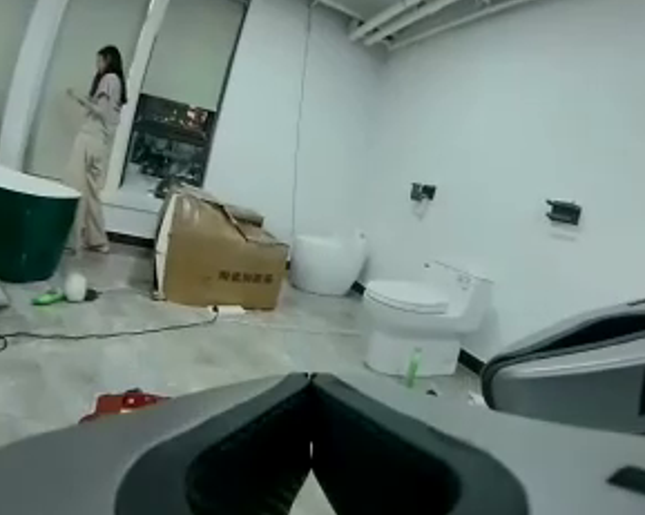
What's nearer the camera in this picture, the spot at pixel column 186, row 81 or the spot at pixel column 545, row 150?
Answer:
The spot at pixel column 545, row 150
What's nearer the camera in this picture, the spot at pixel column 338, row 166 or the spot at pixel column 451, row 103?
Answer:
The spot at pixel column 451, row 103
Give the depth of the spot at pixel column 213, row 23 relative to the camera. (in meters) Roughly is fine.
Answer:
About 2.6 m
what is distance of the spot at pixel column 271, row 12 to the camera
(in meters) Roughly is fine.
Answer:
About 2.7 m
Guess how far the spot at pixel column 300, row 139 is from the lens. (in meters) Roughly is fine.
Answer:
About 3.1 m
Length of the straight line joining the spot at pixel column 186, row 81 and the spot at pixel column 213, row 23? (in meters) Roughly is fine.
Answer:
About 0.6 m
